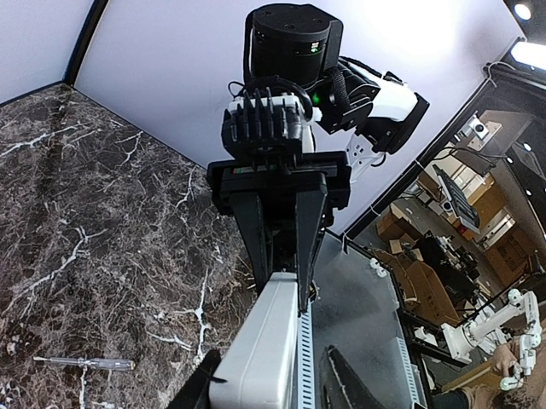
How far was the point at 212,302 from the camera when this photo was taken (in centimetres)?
47.4

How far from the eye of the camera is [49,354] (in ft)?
0.830

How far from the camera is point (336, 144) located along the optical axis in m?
0.745

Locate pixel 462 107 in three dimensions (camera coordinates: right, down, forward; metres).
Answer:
(0.565, -0.281, 0.677)

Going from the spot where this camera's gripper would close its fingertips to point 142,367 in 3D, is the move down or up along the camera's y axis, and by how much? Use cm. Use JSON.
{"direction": "down", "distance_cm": 15.8}

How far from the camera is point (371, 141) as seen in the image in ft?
1.656

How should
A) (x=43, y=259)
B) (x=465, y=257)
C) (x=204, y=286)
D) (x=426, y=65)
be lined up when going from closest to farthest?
(x=43, y=259)
(x=204, y=286)
(x=426, y=65)
(x=465, y=257)

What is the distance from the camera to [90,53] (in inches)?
26.37

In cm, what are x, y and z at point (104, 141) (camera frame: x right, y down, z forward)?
(-36.9, -14.7, 59.1)

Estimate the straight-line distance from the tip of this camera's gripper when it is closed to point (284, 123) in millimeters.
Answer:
93

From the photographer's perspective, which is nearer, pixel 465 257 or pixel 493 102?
pixel 493 102

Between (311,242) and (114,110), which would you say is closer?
(311,242)

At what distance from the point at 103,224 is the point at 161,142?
0.350 m

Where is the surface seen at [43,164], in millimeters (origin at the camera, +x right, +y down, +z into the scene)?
(-416, -78, 434)

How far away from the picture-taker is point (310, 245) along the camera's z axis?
0.178m

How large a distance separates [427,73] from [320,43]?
651 mm

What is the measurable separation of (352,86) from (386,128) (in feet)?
0.742

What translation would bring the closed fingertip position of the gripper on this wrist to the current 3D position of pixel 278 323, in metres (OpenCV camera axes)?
(0.002, -0.009, 0.014)

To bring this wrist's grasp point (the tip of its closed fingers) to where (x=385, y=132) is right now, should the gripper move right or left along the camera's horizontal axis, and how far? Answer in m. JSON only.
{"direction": "right", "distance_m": 0.206}

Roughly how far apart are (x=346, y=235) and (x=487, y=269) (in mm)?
4795

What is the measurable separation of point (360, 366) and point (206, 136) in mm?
705

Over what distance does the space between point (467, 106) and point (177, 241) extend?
0.833 metres

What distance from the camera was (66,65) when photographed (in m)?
0.644

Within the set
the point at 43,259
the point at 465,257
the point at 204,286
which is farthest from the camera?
the point at 465,257

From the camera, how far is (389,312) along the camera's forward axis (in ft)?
2.621

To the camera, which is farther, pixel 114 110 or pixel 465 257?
pixel 465 257

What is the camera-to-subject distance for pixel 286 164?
0.194 meters
